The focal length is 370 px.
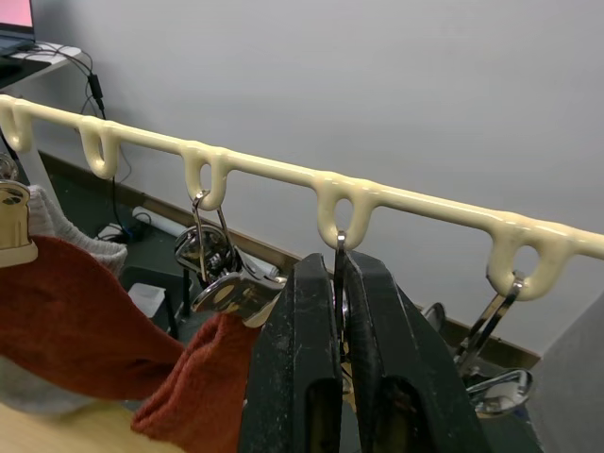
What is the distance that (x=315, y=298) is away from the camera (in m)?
0.07

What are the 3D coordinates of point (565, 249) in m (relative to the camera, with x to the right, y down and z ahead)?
(0.071, 0.007, 0.098)

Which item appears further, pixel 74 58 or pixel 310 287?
pixel 74 58

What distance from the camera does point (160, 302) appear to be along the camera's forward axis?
934 mm

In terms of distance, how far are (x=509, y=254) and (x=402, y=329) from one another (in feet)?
0.18

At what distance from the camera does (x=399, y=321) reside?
2.73 inches

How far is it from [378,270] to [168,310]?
0.89m

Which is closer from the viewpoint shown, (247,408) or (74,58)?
(247,408)

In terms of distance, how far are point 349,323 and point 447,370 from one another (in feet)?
0.08

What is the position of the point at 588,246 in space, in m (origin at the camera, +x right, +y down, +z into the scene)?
(0.077, 0.006, 0.098)

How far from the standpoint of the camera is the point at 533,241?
10.2cm

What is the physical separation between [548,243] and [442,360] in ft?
0.19

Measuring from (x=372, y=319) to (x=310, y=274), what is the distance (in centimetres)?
2.0

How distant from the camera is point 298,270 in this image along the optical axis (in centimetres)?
8.7

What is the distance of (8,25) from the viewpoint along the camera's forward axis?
0.90 m

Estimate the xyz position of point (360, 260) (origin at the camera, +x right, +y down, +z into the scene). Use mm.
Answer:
(15, 9, 94)

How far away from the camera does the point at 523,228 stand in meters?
0.10

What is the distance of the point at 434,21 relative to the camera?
0.68 meters

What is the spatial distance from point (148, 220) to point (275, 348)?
1194 mm

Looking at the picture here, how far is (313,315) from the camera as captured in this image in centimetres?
7.0
